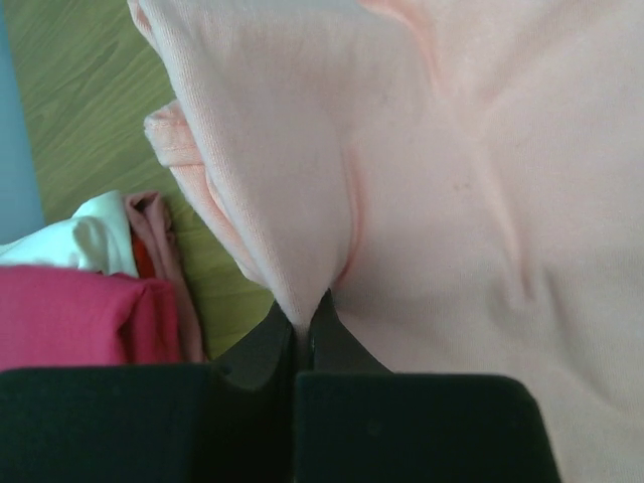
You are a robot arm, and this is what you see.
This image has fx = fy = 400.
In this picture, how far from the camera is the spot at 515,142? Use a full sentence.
Looking through the camera, the spot at 515,142 is about 15.5 cm away.
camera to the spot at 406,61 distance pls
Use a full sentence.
The distance between the lens and the spot at 406,61 is 16.2 cm.
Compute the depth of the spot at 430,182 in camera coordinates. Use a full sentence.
The spot at 430,182 lies at roughly 16.9 cm from the camera.
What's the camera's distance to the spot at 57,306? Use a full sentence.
The distance between the lens and the spot at 57,306 is 22.7 cm.
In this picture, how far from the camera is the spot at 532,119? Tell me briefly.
The camera depth at the spot at 532,119 is 15.1 cm.
